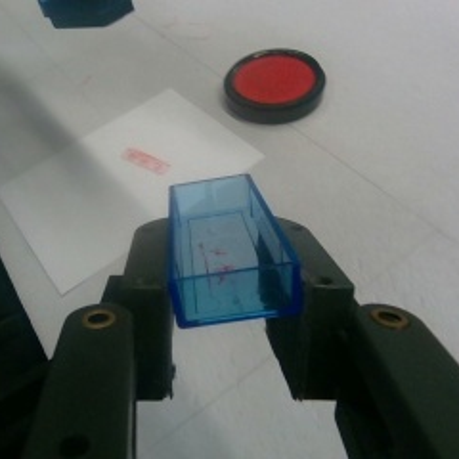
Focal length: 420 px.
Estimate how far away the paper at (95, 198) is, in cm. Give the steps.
Real span: about 14.7 cm
Edge pixels: (29, 242), (215, 121)
Span in the image = sqrt((215 - 29)^2 + (242 - 121)^2) = 222 px
Depth = focal length * real span / span in the image = 420 * 14.7 / 222 = 27.8 cm
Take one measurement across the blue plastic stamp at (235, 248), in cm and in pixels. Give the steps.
Real span: about 2.5 cm
Edge pixels: (168, 256), (288, 242)
Span in the image = sqrt((288 - 168)^2 + (256 - 242)^2) = 121 px
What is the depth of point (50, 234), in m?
0.252
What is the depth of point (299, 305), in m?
0.076
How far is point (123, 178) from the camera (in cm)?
27.0
